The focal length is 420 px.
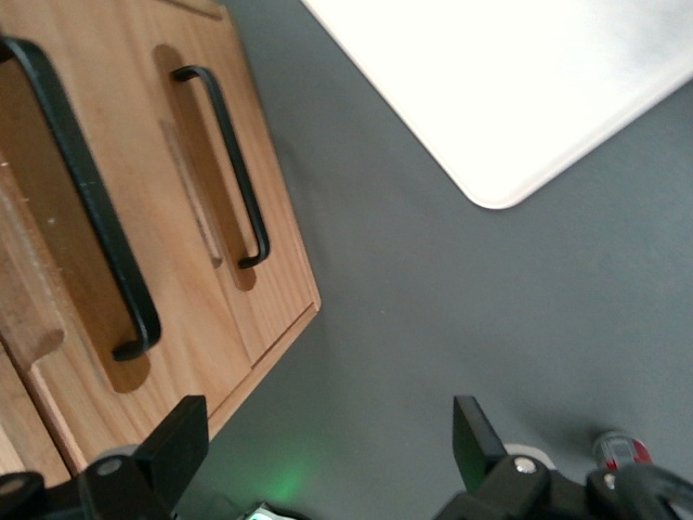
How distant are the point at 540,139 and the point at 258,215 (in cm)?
26.9

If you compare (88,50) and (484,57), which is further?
(484,57)

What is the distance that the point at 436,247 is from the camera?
0.453m

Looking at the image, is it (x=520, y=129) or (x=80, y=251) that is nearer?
(x=80, y=251)

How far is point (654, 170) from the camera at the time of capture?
0.371m

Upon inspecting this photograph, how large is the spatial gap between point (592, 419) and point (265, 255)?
405 millimetres

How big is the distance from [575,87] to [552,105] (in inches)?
0.89

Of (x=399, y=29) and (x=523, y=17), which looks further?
(x=399, y=29)

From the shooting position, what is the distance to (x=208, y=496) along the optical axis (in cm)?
71.7

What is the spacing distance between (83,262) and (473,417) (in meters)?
0.215

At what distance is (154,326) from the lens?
0.776 ft

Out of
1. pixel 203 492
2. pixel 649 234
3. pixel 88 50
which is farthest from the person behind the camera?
pixel 203 492

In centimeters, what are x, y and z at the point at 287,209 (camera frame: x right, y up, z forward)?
(-7.3, 5.8, 47.7)

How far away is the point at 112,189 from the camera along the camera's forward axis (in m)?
0.255

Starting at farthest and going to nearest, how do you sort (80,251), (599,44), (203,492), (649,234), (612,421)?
(203,492), (612,421), (649,234), (599,44), (80,251)

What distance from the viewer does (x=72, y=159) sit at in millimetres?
200

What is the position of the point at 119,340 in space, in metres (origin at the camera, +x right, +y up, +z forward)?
(-0.134, -0.046, 0.240)

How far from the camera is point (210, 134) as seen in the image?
361 millimetres

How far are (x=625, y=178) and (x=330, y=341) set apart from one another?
1.200 feet

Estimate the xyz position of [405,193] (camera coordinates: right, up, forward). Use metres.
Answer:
(0.057, 0.071, 0.443)

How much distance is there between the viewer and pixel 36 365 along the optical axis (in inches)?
7.72

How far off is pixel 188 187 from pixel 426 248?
0.251 meters

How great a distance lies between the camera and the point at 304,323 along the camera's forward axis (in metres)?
0.471
